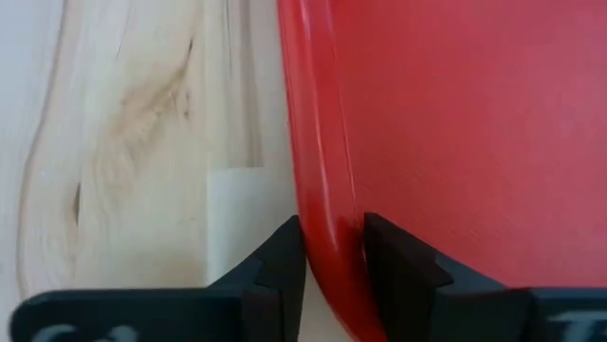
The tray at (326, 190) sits 10 centimeters from the camera.
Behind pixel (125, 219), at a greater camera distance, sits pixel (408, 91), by 2 centimeters.
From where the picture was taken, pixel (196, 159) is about 10 centimeters away.
